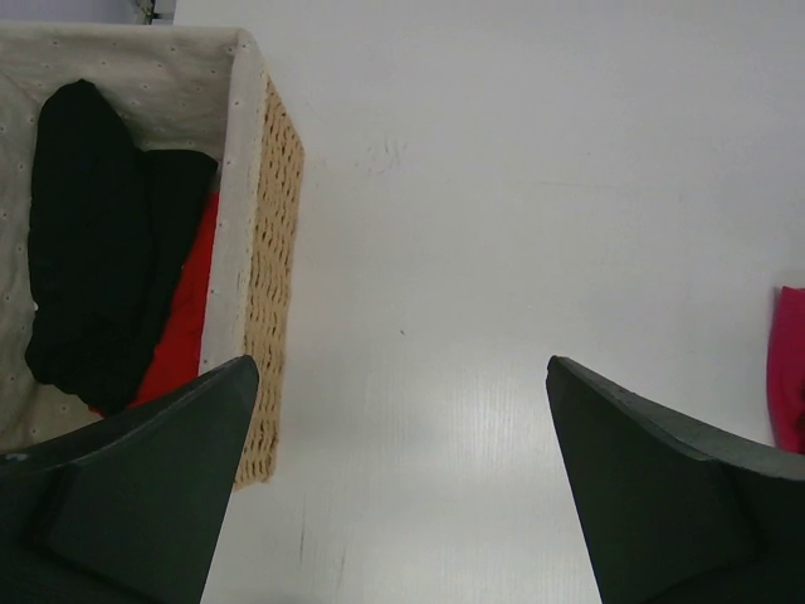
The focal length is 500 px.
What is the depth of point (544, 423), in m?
0.489
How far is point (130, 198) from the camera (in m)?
0.449
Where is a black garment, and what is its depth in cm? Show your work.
Pixel: (116, 208)
Endpoints: (47, 383), (130, 136)
Span in the image = √((130 - 47)² + (383 - 136)²) = 261 px
Actual span ≈ 24.1 cm
Depth = focal length × actual span / span in the image = 500 × 24.1 / 261 = 46.2 cm
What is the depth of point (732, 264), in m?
0.517
